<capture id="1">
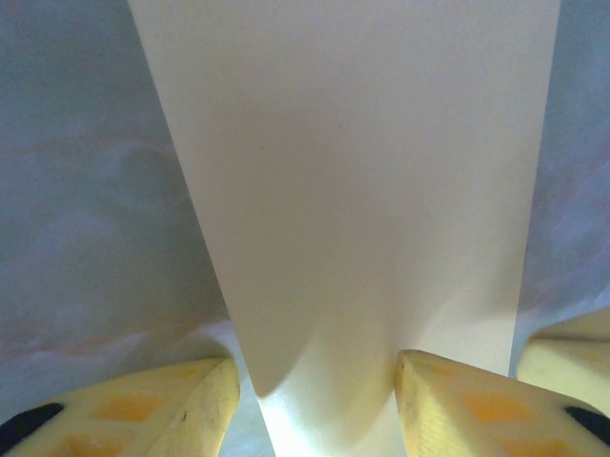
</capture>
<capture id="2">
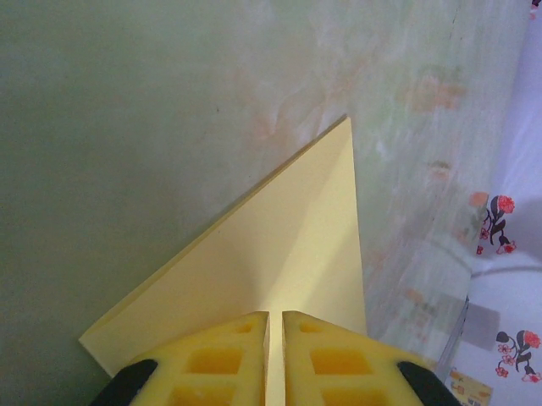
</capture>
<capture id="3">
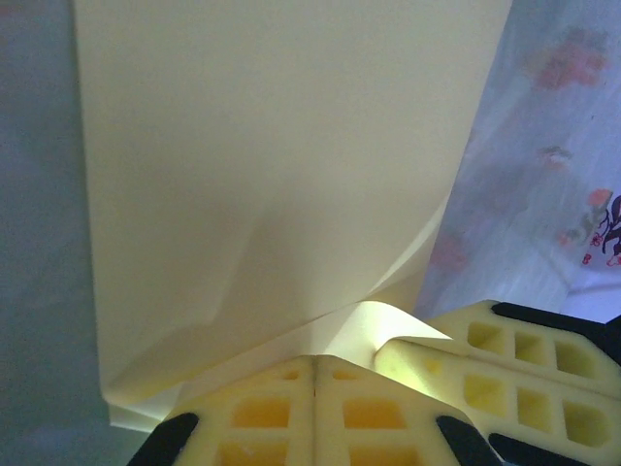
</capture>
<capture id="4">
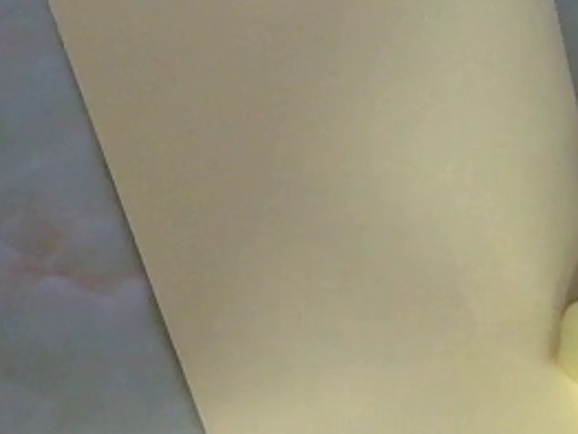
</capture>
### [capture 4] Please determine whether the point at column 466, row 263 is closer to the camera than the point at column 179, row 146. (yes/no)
No.

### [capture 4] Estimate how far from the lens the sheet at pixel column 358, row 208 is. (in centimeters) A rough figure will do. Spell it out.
Sixteen centimetres.

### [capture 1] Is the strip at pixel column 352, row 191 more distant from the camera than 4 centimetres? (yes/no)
Yes.

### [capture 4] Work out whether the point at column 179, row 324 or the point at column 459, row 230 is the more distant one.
The point at column 459, row 230.

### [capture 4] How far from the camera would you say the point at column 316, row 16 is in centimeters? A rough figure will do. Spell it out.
Sixteen centimetres.

